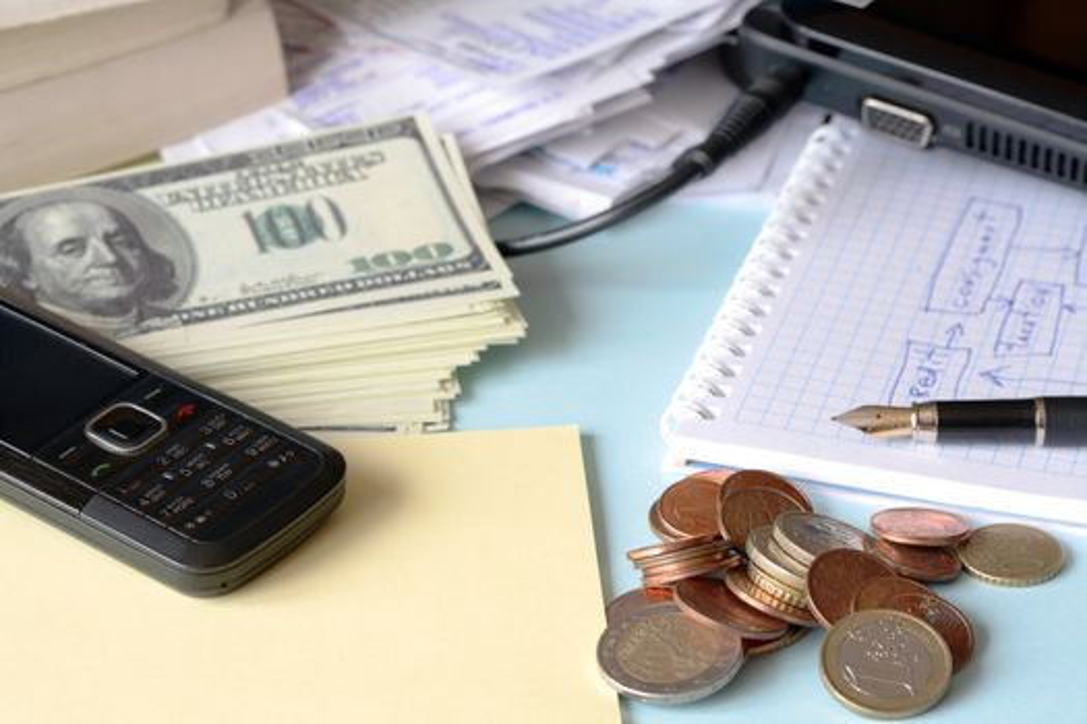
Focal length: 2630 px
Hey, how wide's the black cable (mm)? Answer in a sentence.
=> Width-wise, the black cable comes in at 7 millimeters.
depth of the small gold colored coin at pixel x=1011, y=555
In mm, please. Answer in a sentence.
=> The estimated depth of the small gold colored coin at pixel x=1011, y=555 from the camera is 498 millimeters.
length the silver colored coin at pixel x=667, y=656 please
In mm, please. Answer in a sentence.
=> At its longest, the silver colored coin at pixel x=667, y=656 measures roughly 26 millimeters.
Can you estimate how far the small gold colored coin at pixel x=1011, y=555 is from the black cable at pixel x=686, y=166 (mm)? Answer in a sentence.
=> The segment joining the black cable at pixel x=686, y=166 and the small gold colored coin at pixel x=1011, y=555 has a length of 157 millimeters.
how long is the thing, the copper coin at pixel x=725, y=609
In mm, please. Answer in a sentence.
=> Taking its longest dimension, the copper coin at pixel x=725, y=609 measures about 21 millimeters.
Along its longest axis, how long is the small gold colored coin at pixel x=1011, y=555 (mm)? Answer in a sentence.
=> The physical length of the small gold colored coin at pixel x=1011, y=555 comes to roughly 20 millimeters.
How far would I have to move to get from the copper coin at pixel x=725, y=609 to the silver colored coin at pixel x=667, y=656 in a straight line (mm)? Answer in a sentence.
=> The copper coin at pixel x=725, y=609 and the silver colored coin at pixel x=667, y=656 are 16 millimeters apart.
